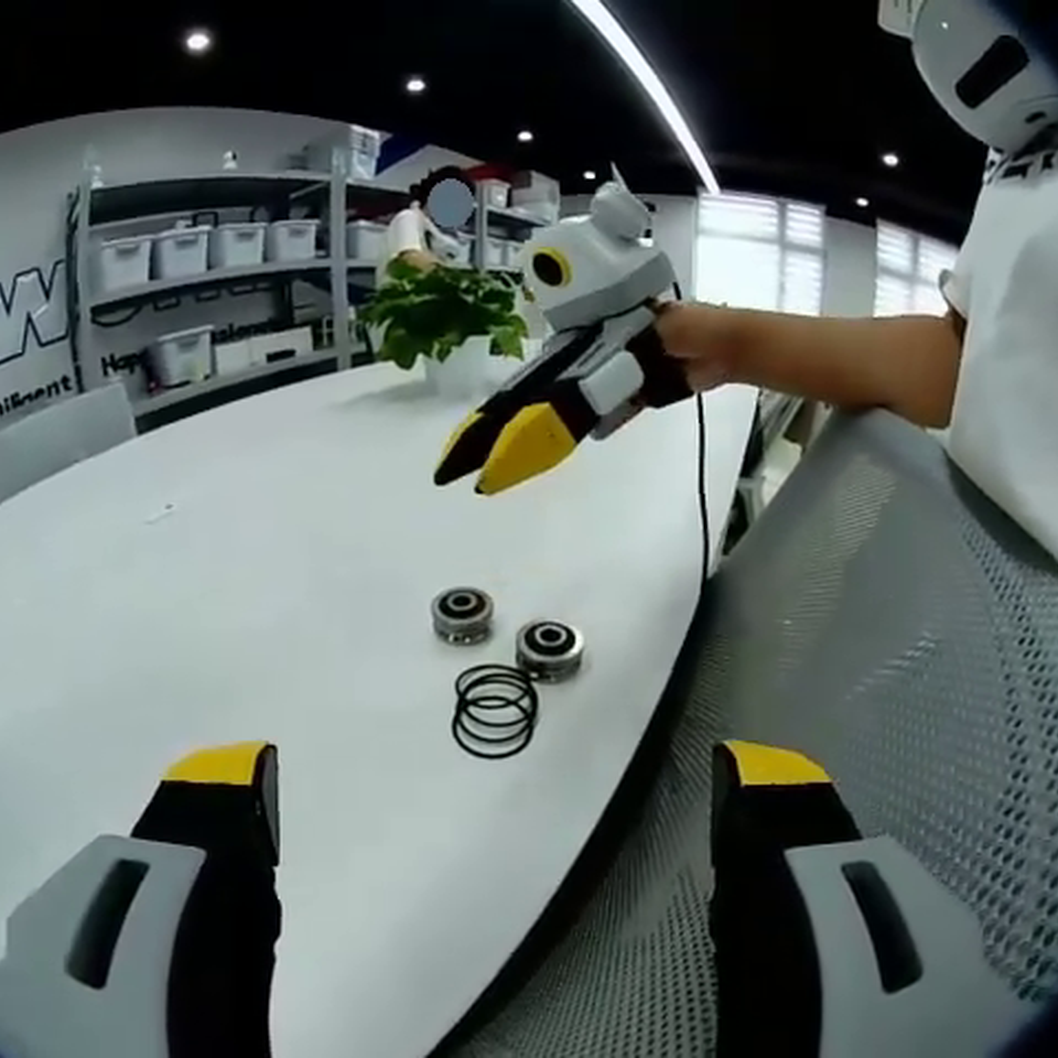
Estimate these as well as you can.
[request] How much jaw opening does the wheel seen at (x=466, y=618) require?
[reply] Roughly 3.8cm.
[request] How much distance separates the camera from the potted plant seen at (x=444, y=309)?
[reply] Maybe 83.8cm.
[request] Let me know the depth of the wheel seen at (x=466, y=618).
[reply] Its depth is about 29.4cm.
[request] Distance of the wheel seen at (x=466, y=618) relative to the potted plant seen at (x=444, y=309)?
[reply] I'd say 74.7cm.
